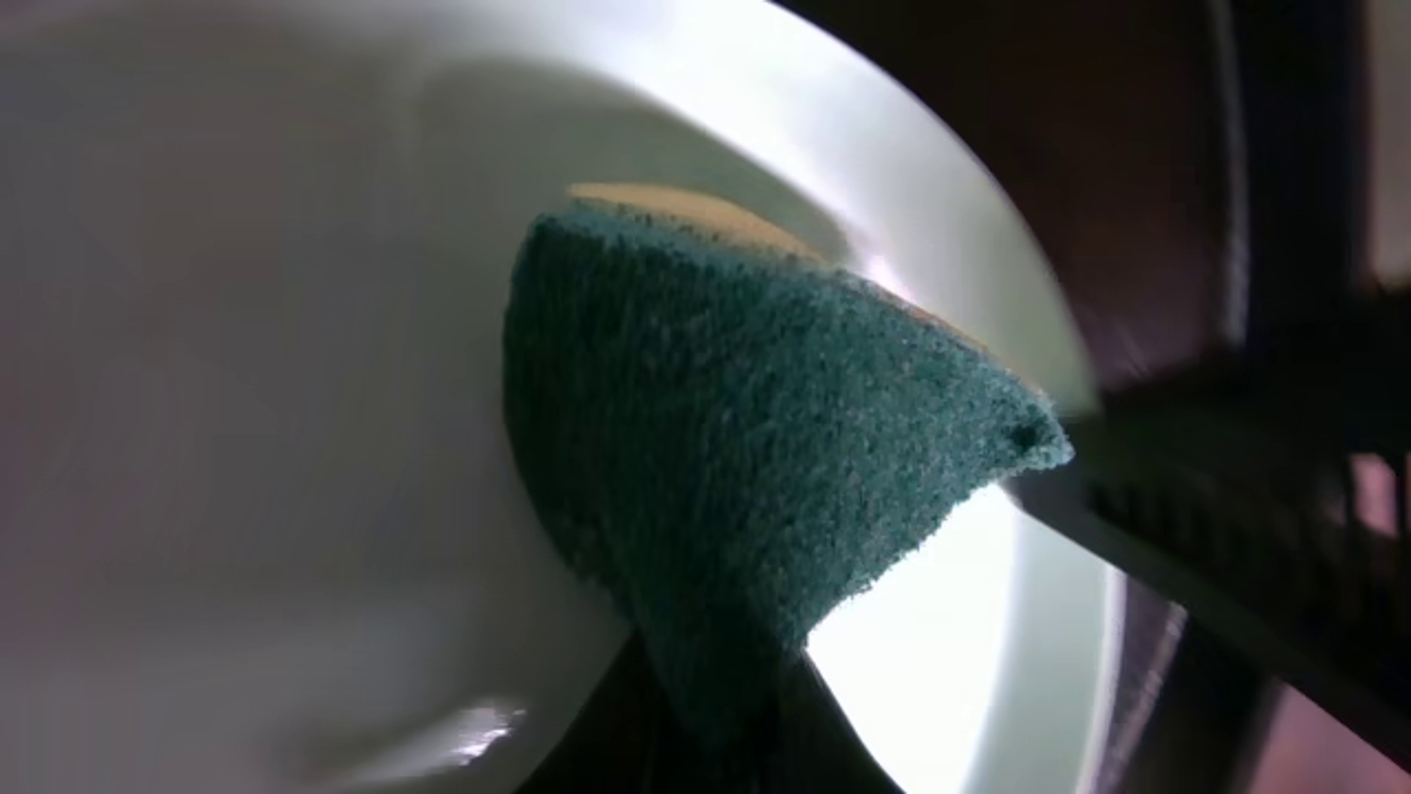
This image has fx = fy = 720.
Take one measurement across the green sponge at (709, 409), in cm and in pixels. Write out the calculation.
Physical size ~ 5.5 cm
Edges: (534, 223), (871, 581)
Apparent size = sqrt((871 - 534)**2 + (581 - 223)**2) = 492 px
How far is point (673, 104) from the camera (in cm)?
10.1
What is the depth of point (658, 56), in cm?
9.8
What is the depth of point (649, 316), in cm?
7.6
